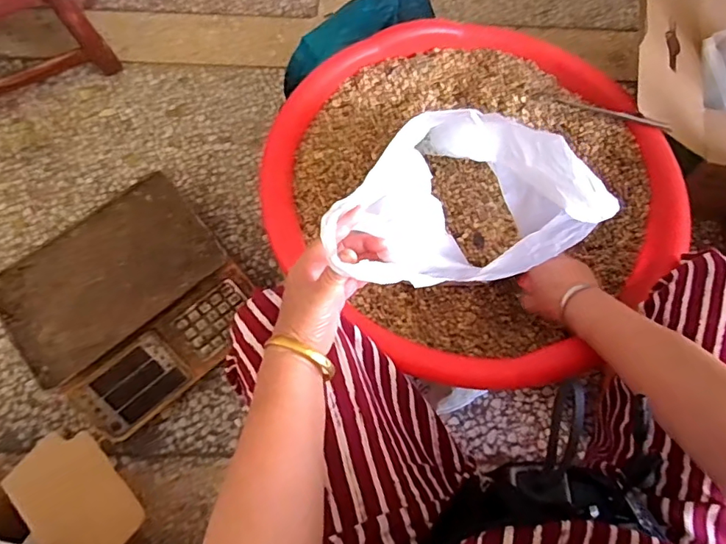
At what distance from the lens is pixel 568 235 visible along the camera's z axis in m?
0.546

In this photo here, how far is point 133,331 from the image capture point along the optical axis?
3.064 ft

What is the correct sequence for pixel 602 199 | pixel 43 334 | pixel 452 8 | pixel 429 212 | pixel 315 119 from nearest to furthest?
pixel 602 199 → pixel 429 212 → pixel 315 119 → pixel 43 334 → pixel 452 8

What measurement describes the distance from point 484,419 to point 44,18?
52.86 inches

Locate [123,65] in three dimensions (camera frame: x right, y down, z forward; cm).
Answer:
(-54.7, -48.8, 125.6)

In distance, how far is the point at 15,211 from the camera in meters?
1.178

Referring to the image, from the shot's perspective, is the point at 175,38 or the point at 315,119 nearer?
the point at 315,119

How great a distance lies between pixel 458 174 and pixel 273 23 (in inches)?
31.72

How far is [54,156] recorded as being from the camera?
1208 mm

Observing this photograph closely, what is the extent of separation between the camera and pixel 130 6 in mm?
1320

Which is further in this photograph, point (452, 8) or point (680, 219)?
point (452, 8)

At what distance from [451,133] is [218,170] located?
2.352 ft

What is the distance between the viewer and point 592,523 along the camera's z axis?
0.406m

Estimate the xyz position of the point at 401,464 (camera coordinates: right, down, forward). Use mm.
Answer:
(43, 188, 533)

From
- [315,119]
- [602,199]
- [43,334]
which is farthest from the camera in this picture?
[43,334]

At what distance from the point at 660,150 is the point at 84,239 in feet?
3.213

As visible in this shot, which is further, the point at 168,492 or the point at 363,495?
the point at 168,492

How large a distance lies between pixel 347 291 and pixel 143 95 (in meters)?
0.950

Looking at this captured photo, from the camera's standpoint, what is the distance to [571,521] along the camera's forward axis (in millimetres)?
404

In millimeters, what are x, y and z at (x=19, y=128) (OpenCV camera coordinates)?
(-744, -326, 1239)

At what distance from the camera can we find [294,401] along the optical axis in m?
0.439

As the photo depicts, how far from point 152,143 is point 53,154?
21.4 centimetres

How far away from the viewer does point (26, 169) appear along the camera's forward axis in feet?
3.961
